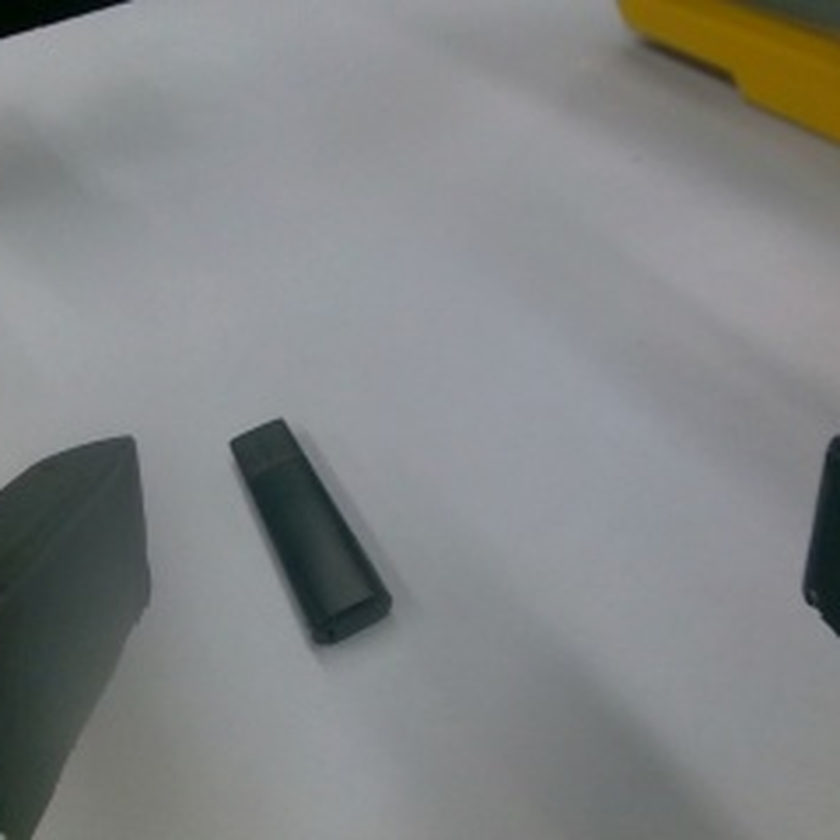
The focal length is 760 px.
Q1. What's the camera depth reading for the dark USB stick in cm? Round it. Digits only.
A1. 16

